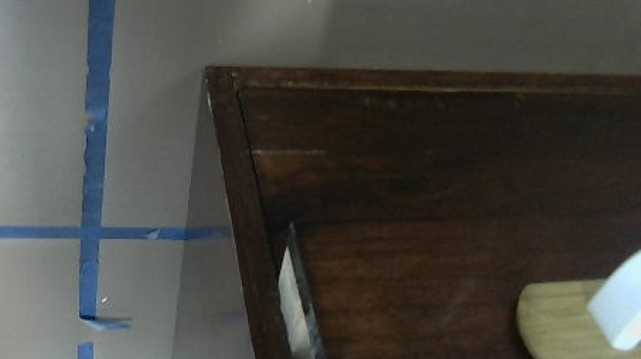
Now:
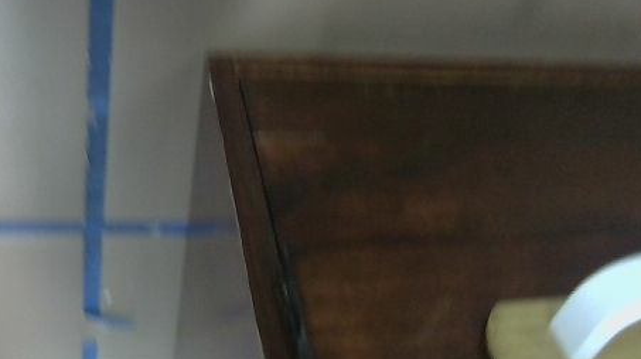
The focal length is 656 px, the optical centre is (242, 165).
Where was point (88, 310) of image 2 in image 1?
[84, 312]
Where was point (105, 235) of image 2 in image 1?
[102, 240]
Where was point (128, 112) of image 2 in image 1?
[126, 121]
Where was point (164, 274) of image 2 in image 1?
[161, 278]
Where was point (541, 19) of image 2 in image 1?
[540, 33]
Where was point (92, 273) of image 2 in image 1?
[89, 277]
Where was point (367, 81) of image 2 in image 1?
[366, 94]
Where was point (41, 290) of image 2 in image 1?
[37, 293]
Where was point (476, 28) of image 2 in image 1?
[475, 42]
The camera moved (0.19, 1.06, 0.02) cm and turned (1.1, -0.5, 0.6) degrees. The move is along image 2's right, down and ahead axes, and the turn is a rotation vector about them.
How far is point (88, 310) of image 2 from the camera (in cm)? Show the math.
Match in image 1: (84, 312)
Lens distortion: small
Without the rotation = (84, 312) rotated by (-1.1, 0.5, -0.6) degrees = (91, 327)
Shift in y = 327 - 310 = 17 px
Pixels from centre = 327 - 165 = 162 px
Depth = (focal length * move down - pixels from centre * move ahead) / shift = (656 * 1.06 - 162 * 0.02) / 17 = (695.36 - 3.24) / 17 = 692.12 / 17 = 40.7 cm
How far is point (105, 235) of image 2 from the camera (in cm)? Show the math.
Match in image 1: (102, 240)
Lens distortion: small
Without the rotation = (102, 240) rotated by (-1.1, 0.5, -0.6) degrees = (109, 254)
Shift in y = 254 - 235 = 19 px
Pixels from centre = 254 - 165 = 89 px
Depth = (focal length * move down - pixels from centre * move ahead) / shift = (656 * 1.06 - 89 * 0.02) / 19 = (695.36 - 1.78) / 19 = 693.58 / 19 = 36.5 cm
